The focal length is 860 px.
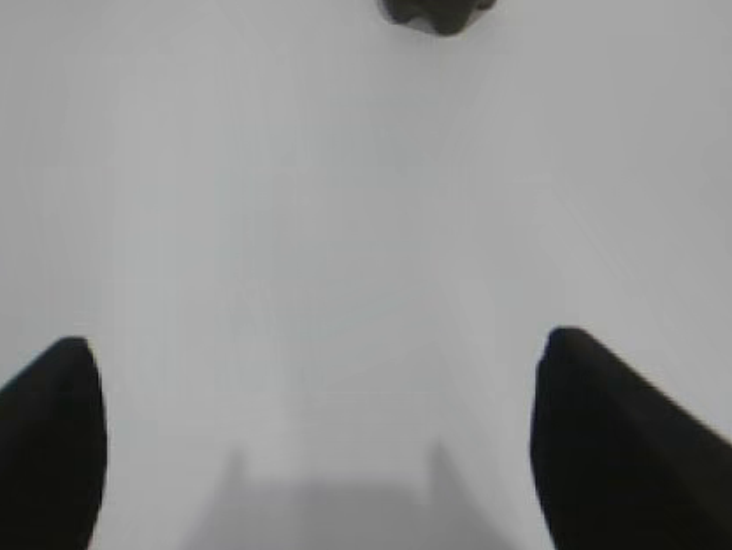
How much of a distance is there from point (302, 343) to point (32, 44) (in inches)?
8.08

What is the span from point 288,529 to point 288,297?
3.11 inches

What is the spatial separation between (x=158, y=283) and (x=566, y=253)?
145mm

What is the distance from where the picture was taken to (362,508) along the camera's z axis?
260 millimetres

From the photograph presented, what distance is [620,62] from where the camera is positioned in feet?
1.184

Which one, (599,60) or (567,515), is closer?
(567,515)

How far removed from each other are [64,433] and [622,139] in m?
0.279

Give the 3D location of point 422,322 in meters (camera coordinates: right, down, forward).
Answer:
(0.019, 0.016, 0.293)

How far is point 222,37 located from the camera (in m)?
0.381

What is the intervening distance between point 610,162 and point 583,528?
0.805ft

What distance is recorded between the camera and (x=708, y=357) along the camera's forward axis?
0.285 meters

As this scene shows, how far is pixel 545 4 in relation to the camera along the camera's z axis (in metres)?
0.384

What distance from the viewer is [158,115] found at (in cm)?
35.4

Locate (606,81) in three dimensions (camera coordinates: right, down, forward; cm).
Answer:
(9.9, -7.9, 35.5)

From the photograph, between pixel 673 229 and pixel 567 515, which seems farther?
pixel 673 229

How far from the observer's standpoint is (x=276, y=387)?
28.2 cm

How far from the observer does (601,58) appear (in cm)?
36.2

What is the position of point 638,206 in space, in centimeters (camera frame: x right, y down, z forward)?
(9.9, -2.5, 31.9)

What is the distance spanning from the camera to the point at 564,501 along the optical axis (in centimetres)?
11.2

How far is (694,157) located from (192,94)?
203mm

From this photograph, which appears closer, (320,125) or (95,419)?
(95,419)
